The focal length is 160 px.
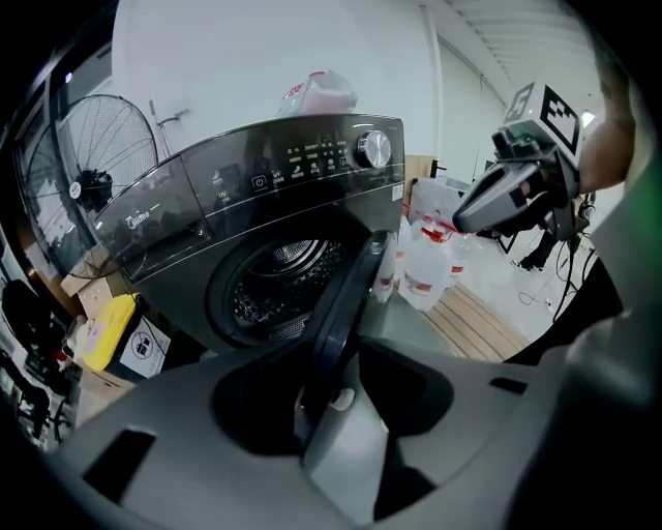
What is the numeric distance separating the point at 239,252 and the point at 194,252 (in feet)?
0.230

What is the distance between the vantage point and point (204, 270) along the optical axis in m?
0.215

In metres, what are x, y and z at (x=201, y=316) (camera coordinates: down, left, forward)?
(0.107, 0.269, 0.259)

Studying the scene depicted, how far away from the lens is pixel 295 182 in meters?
0.210

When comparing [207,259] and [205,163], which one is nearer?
[205,163]

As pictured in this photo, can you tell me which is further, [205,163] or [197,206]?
[197,206]

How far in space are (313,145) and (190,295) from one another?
1.071 feet

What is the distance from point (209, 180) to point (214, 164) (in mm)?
22

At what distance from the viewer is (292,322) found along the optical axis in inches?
19.54

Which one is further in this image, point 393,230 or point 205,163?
point 393,230

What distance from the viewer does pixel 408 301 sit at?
0.905 meters

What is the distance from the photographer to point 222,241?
0.206 metres

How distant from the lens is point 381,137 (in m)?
0.216

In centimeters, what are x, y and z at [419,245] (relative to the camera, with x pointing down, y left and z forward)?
(-9.9, -46.4, 75.2)

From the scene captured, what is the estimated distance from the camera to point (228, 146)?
146 mm

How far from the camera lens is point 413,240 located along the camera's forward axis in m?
0.807

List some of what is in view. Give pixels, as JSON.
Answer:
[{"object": "fan", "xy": [98, 176]}]

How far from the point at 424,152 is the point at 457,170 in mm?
484
